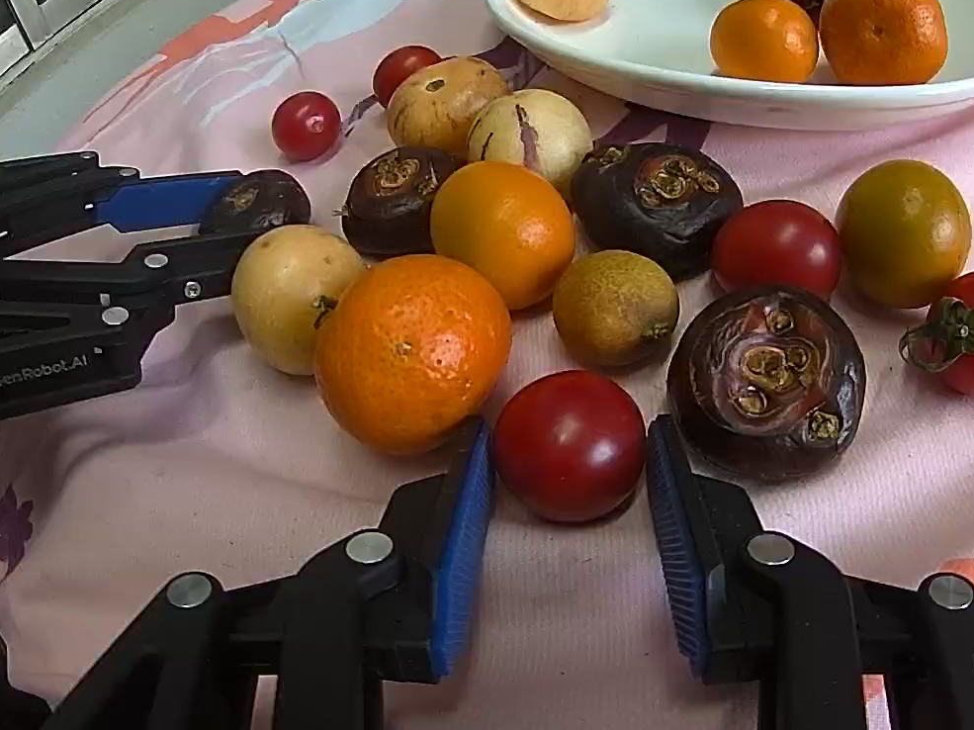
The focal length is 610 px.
If a robot told to pick up whichever of the red tomato at (571,434) or the dark purple fruit at (768,367) is on the left grabbed the wrong one, which did it grab? the dark purple fruit
If the arm must grab whichever item is horizontally nearer the left edge of the image, which does it take, the dark purple fruit at (768,367) or the red tomato at (571,434)? the red tomato
If this picture were projected onto a screen, which side would the plate at (659,28) be on for the audience in front: right or left? right
Of two statements, 'the plate at (659,28) is left of the centre' and 'the plate at (659,28) is right of the centre', which is true, the first or the second? the second
